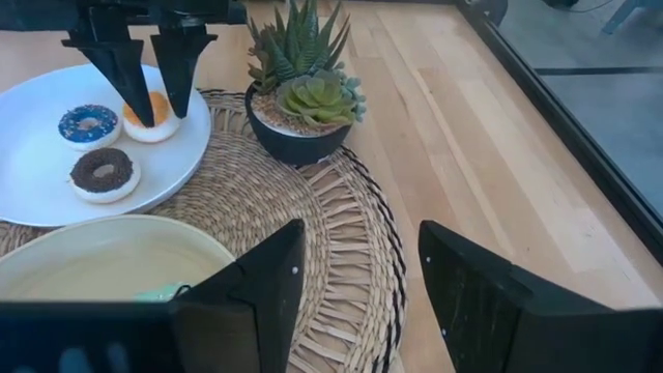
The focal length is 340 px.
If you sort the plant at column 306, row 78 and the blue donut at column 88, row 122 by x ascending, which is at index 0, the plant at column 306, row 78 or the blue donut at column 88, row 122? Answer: The blue donut.
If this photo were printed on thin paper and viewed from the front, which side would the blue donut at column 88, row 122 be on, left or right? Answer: Left.
